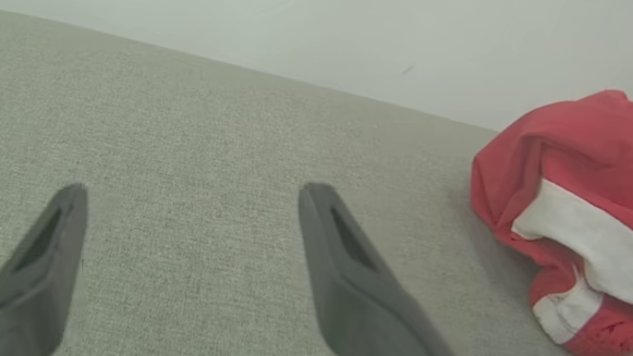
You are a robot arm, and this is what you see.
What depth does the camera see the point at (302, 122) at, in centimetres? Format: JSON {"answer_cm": 43.2}
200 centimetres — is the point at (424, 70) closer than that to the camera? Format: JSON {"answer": true}
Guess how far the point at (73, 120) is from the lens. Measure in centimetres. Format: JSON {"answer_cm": 32.3}
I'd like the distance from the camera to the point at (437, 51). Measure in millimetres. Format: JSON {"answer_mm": 749}
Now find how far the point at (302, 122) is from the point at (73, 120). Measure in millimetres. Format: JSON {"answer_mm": 183}
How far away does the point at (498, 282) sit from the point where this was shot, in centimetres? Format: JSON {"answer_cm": 33.8}
